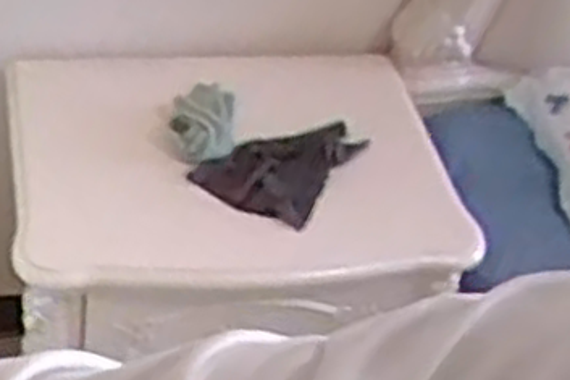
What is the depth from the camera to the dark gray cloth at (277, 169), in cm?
140.4
